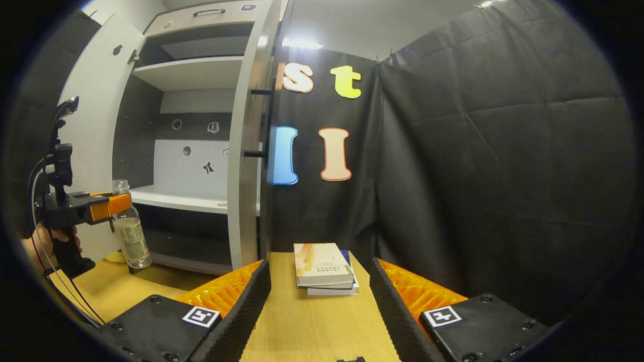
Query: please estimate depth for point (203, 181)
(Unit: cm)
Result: Maybe 71.6 cm.
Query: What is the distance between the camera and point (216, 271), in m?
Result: Approximately 0.485 m.
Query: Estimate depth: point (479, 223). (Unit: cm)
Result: 54.3 cm.
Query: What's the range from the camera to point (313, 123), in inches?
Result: I'd estimate 39.0 in.
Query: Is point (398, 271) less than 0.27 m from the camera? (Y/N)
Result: Y
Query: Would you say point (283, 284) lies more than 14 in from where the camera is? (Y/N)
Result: Y
